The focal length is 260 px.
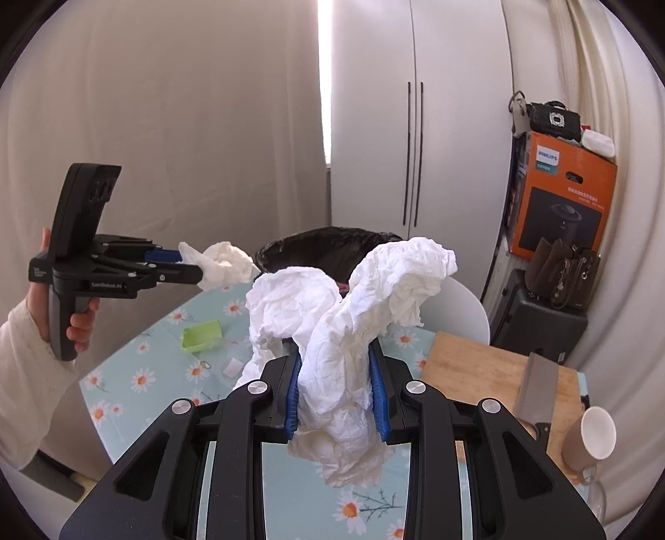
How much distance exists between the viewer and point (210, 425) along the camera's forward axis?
0.06 m

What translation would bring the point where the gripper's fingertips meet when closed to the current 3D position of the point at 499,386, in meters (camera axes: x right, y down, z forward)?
(0.292, 0.155, 0.216)

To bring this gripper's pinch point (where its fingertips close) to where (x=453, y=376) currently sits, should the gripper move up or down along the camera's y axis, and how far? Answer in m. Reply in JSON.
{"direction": "down", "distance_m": 0.136}

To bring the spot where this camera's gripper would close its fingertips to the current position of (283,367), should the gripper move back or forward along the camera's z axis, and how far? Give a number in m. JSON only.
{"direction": "back", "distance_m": 0.036}

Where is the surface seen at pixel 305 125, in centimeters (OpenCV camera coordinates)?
(-12.9, -75.5, 112.1)

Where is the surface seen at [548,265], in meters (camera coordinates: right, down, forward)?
(0.767, -0.038, 0.661)

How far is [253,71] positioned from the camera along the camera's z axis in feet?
2.43

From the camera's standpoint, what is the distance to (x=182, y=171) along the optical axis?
678 millimetres

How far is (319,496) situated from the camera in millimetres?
240

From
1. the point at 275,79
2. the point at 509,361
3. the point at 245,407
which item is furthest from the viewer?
the point at 275,79

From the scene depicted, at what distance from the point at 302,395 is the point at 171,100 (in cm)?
88.8

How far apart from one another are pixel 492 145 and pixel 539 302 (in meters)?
0.74

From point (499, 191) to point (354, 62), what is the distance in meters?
1.01

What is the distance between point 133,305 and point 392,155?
4.349 feet

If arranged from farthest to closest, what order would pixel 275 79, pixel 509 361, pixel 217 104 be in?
1. pixel 275 79
2. pixel 217 104
3. pixel 509 361

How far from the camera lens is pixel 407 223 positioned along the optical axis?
1349 mm

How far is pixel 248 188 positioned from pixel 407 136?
817 mm

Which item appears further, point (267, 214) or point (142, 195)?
point (267, 214)

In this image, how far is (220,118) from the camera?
2.362 ft

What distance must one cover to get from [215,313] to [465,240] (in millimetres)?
1212

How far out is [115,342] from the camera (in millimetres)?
580

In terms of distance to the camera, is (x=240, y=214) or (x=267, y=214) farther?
(x=267, y=214)

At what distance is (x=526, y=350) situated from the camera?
76.9 centimetres

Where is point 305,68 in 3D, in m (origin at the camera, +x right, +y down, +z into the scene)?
(-0.131, -1.041, 0.963)

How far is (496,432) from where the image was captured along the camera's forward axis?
5.1cm

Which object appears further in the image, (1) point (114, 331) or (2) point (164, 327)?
(1) point (114, 331)

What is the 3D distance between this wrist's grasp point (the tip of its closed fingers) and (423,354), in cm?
38.6
